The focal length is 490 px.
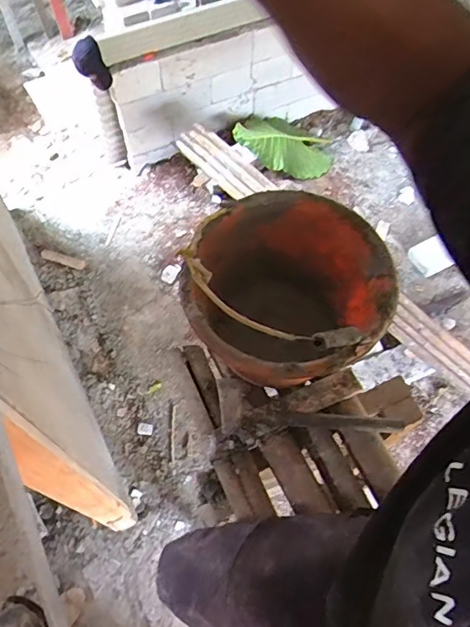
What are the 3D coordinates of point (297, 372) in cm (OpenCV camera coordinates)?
(7.4, 7.0, 57.5)

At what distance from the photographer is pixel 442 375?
96.07 inches

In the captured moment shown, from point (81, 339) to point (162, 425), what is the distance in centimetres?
63.1

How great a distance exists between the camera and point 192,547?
618 millimetres

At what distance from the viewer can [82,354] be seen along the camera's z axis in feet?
8.36

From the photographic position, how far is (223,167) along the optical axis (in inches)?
99.05

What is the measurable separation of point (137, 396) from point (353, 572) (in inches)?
83.76

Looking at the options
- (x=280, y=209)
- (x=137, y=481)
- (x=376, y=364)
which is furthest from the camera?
(x=376, y=364)

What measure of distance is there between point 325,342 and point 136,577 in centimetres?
206.8

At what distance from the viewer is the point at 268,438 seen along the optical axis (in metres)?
0.73

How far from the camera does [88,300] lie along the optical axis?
2.67 metres

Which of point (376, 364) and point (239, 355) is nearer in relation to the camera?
point (239, 355)

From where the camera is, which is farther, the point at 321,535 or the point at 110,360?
the point at 110,360

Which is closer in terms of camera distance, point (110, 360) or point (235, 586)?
point (235, 586)

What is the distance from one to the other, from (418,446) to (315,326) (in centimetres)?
193.2

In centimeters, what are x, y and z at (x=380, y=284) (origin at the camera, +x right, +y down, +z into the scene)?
(19.5, -3.9, 65.5)

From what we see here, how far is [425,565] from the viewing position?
0.892 ft

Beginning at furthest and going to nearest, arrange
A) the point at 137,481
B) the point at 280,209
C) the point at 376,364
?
the point at 376,364, the point at 137,481, the point at 280,209

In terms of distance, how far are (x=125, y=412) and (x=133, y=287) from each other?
733 millimetres

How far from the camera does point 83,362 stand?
252.4 centimetres

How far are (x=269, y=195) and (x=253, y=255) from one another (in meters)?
0.11

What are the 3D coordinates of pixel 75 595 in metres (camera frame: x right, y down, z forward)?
(-0.680, 1.202, 2.080)

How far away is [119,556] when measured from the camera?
7.158 feet
